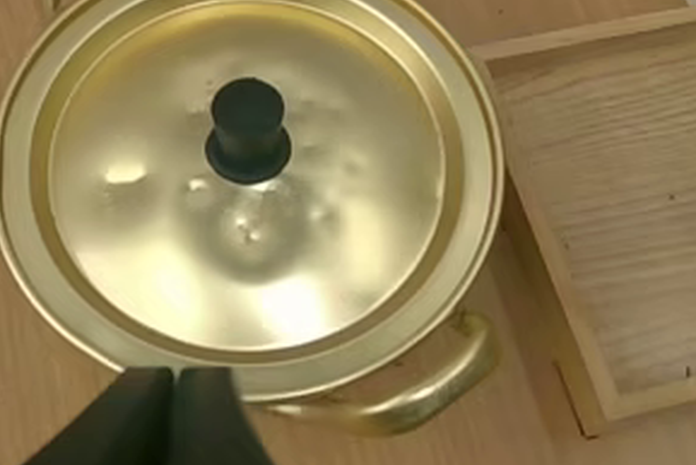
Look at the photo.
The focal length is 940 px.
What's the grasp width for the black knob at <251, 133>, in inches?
Just about 0.9 inches.
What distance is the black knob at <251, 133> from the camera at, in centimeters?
28.9 centimeters or so.
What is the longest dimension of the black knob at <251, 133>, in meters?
0.035 meters.
